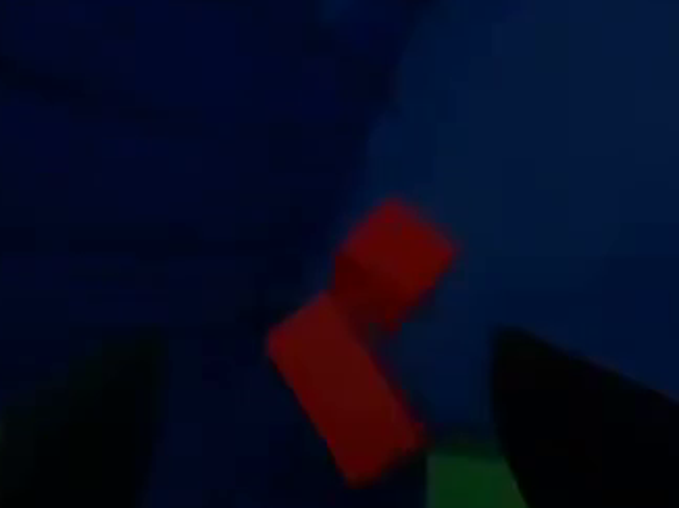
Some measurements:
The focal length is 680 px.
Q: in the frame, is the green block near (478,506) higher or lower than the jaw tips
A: Lower
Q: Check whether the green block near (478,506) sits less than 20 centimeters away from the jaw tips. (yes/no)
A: Yes
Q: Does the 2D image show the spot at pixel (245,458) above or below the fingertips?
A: Below
